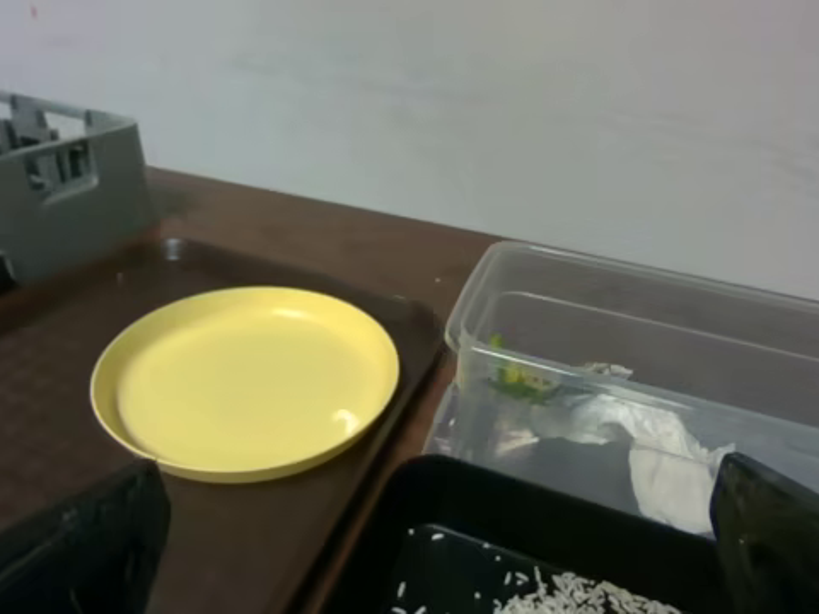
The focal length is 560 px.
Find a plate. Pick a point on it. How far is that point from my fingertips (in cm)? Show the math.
Where the fingertips would meet: pixel (427, 508), depth ~ 9.5 cm
Plate: pixel (246, 381), depth ~ 36.3 cm
Ahead = object depth - fingertip depth = 36.3 - 9.5 = 26.8 cm
Right of the fingertips ~ -11.9 cm
Down from the fingertips ~ 1.5 cm
Distance = sqrt(ahead**2 + right**2 + down**2) = sqrt(26.8**2 + (-11.9)**2 + 1.5**2) = 29.4 cm
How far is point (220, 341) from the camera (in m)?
0.393
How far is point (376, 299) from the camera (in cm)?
46.2
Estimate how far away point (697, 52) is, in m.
0.486
